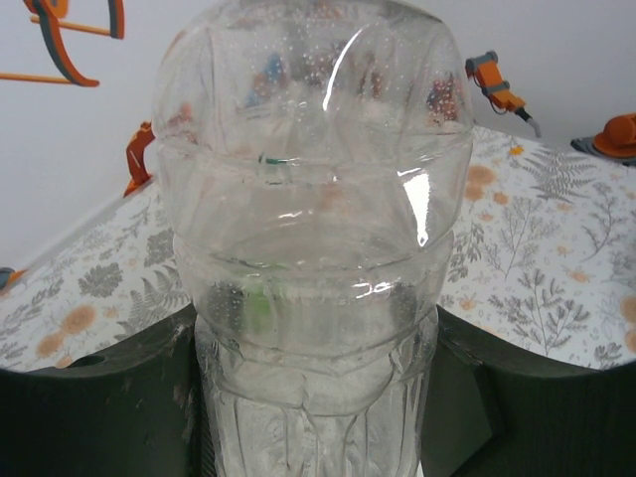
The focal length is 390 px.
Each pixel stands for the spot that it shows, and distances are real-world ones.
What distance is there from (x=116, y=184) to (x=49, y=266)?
17.0 cm

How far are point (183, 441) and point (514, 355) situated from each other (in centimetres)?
7.7

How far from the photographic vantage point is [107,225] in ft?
1.958

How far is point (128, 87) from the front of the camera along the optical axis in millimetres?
602

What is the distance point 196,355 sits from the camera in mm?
105

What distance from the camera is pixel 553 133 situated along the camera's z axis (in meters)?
0.673

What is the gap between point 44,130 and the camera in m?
0.529

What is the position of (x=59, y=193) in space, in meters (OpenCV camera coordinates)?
(-0.383, -0.069, 0.579)

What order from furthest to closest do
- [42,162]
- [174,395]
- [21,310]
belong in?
[42,162] → [21,310] → [174,395]

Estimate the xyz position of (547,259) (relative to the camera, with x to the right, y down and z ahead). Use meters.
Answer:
(0.288, 0.025, 0.478)

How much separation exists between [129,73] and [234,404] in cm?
63.2

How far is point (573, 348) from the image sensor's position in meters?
0.405

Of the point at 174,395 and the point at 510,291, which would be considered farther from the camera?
the point at 510,291

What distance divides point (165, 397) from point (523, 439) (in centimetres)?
6.7

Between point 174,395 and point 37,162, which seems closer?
point 174,395

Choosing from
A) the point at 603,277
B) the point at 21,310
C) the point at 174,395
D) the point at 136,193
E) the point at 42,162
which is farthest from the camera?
the point at 136,193

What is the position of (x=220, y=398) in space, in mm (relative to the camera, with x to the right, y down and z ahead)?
(-25, 43, 105)

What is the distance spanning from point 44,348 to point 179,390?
0.490 meters

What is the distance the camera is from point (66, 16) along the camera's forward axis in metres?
0.500

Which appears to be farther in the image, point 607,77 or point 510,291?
point 607,77

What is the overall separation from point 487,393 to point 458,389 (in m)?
0.013

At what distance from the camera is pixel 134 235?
1.892 ft

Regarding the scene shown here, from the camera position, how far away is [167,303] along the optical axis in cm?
49.1
